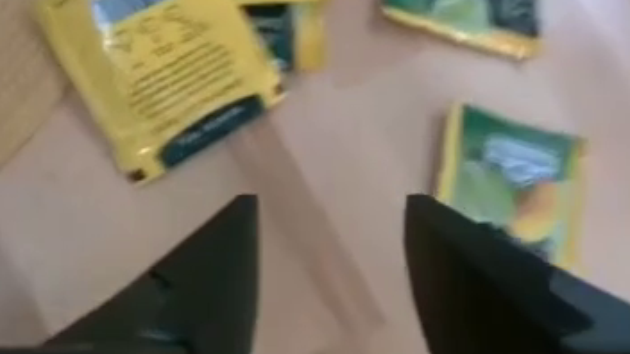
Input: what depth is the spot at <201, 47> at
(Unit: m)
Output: about 0.207 m
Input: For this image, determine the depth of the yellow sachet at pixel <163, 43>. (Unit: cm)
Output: about 20.3 cm
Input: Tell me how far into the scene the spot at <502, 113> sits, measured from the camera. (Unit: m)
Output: about 0.249 m
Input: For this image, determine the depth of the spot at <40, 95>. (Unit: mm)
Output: about 195 mm
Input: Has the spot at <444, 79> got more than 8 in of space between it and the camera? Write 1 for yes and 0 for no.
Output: 1
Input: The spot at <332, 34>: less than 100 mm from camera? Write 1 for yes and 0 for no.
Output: 0
